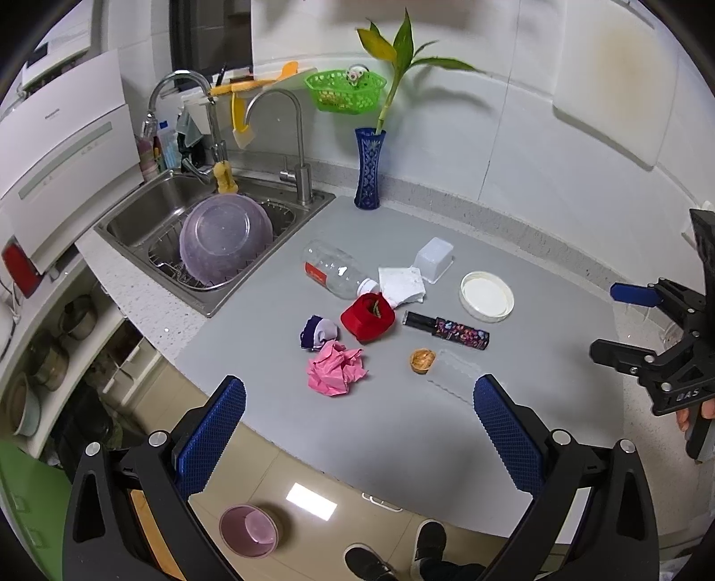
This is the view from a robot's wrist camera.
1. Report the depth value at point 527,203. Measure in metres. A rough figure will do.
About 0.46 m.
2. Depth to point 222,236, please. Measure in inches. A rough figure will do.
About 18 in.
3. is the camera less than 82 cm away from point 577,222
Yes.
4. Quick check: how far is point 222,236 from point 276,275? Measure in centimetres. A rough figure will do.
About 14 cm.
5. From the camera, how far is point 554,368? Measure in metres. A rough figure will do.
About 0.35 m.
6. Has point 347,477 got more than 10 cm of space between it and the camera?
Yes.
